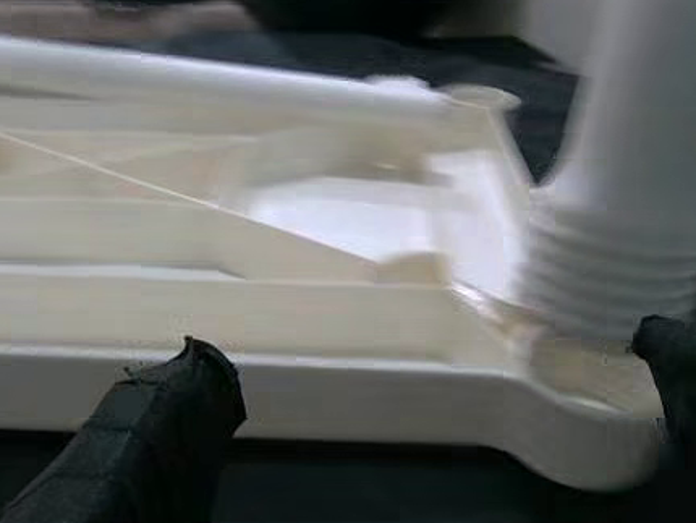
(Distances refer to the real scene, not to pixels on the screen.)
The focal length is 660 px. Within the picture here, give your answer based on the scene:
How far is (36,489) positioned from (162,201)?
0.610 ft

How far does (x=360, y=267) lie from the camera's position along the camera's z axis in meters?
0.202

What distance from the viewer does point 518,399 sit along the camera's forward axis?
17.3 cm

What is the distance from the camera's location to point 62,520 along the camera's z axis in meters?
0.062

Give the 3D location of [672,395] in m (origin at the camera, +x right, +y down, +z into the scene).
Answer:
(0.045, 0.019, 0.088)

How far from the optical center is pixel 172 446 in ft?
0.258

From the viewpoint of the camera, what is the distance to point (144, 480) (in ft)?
0.235

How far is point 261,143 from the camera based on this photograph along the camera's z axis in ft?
1.118

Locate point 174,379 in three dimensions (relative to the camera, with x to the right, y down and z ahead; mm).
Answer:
(-22, 15, 86)

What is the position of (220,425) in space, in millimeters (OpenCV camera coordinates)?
(-18, 23, 95)

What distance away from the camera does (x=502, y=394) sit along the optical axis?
175 mm

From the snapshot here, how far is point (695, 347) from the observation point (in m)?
0.084

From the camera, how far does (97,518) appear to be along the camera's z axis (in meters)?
0.064
